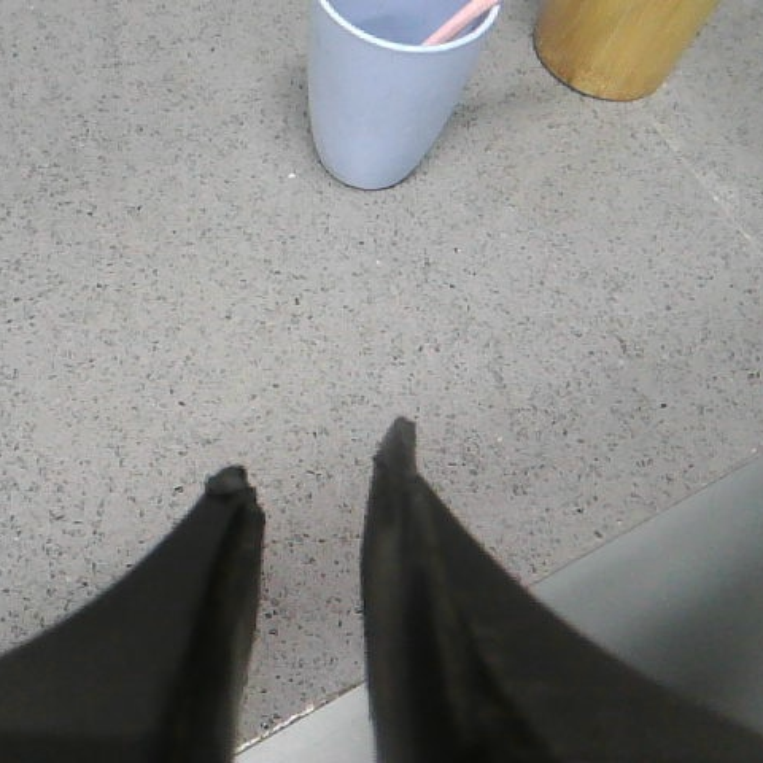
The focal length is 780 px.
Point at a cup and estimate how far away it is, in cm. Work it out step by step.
Location: (383, 91)
Edge pixels: (309, 94), (460, 94)
Apparent span = 460 − 309 = 151 px
True span ≈ 6.8 cm
Distance from the camera = focal length × true span ÷ apparent span = 780 × 6.8 ÷ 151 = 35.1 cm
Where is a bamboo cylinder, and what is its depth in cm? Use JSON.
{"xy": [614, 48], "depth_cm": 41.6}
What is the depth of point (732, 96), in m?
0.46
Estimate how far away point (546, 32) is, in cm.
44.3
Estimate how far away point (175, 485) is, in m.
0.32
